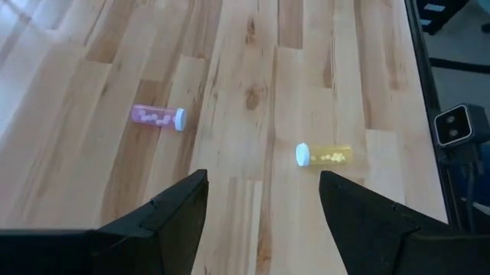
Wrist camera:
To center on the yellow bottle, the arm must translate right.
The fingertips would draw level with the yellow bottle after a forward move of 0.182 m.
